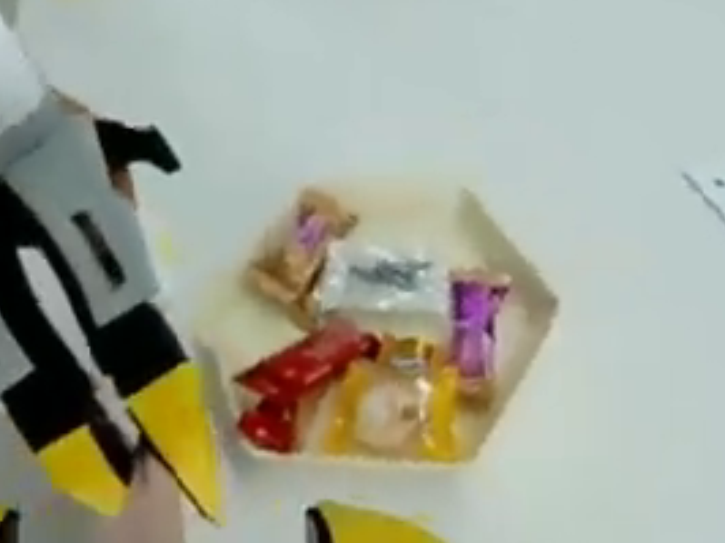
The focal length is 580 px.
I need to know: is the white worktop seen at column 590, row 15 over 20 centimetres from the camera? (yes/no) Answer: Yes.
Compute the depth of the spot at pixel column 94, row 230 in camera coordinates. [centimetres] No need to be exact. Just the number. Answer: 16
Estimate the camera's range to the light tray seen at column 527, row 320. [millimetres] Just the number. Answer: 349
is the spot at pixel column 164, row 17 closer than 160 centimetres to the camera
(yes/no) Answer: Yes.
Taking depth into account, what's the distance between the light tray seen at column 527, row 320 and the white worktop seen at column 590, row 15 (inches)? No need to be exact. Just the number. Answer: 18
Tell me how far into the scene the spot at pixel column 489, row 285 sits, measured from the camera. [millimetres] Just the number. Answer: 360
